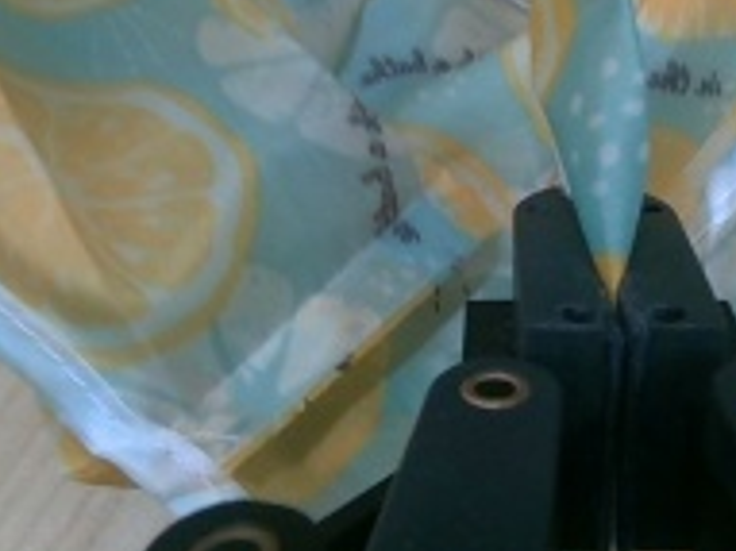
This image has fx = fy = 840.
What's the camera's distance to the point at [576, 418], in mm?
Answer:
79 mm
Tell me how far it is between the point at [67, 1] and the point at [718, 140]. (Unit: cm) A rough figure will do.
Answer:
13 cm
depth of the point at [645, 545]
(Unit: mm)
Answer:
81 mm
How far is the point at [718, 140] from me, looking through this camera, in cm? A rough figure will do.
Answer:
12 cm
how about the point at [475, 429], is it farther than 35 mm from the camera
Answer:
yes
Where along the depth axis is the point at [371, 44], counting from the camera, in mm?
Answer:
171 mm
